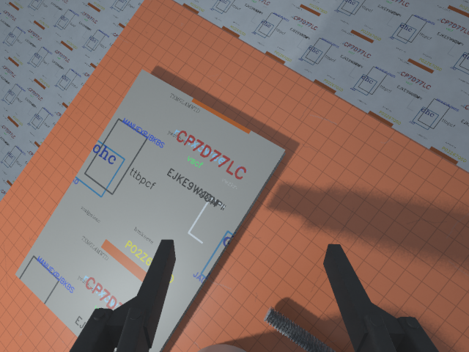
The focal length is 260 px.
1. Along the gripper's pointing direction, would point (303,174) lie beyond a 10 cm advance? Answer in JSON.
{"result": false}
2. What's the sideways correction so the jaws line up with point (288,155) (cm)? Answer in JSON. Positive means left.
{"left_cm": -3.4}
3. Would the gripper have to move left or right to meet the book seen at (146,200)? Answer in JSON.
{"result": "left"}
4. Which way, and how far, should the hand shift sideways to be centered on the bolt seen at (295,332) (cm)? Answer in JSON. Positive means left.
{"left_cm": -3.4}
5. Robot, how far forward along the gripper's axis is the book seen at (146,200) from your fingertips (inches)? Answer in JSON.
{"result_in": 2.8}
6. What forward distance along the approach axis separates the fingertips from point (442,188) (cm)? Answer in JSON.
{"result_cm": 4.9}
